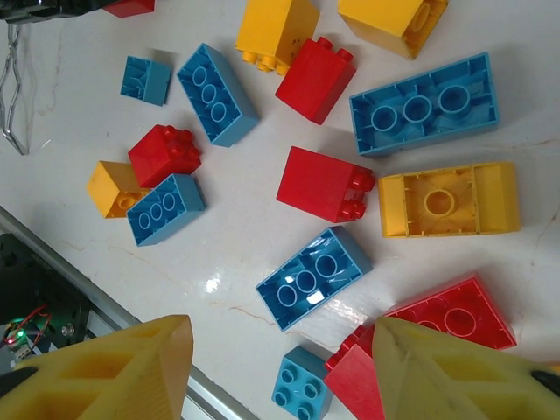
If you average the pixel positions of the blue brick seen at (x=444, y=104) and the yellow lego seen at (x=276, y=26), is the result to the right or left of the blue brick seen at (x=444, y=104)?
Left

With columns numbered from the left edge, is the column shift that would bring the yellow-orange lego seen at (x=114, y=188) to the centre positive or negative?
Positive

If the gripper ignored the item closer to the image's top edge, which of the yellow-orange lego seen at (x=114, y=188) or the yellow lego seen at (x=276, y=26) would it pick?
The yellow-orange lego

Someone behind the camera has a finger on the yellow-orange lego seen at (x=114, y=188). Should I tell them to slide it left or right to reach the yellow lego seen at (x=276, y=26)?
Right

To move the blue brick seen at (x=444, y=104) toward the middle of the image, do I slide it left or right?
Left

